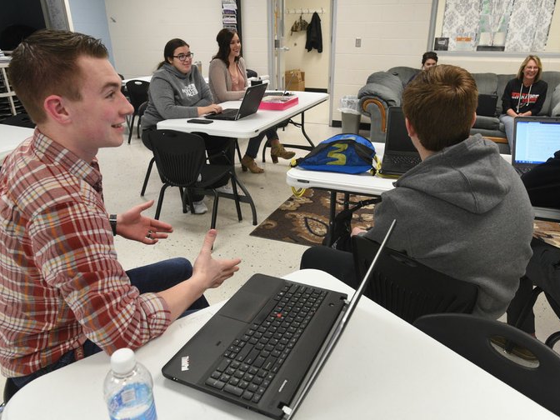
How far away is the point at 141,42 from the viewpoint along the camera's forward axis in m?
6.97

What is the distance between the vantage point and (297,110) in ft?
10.6

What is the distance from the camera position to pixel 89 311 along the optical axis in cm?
73

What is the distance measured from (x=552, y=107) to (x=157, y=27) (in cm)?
597

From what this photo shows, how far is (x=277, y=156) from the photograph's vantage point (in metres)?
4.28

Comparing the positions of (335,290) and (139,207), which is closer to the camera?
(335,290)

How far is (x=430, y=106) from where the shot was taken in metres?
1.15

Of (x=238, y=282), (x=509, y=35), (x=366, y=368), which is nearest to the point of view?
(x=366, y=368)

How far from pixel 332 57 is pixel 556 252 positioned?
473 cm

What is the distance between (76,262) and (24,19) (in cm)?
747

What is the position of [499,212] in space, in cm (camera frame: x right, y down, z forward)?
(58, 1, 103)

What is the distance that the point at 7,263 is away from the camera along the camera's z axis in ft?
2.62

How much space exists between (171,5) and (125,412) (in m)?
7.13

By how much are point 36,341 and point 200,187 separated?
1921 mm

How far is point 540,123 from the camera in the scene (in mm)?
1830

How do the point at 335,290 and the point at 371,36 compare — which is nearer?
the point at 335,290

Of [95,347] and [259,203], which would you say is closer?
[95,347]

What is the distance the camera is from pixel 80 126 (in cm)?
87

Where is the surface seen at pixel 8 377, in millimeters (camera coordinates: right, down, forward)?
(-583, 359, 870)

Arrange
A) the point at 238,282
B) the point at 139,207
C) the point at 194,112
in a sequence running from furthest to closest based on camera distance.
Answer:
the point at 194,112 → the point at 238,282 → the point at 139,207

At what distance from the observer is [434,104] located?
114 centimetres

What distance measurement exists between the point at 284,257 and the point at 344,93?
3946mm

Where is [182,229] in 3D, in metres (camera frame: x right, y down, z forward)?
(-0.72, 0.14, 2.94)
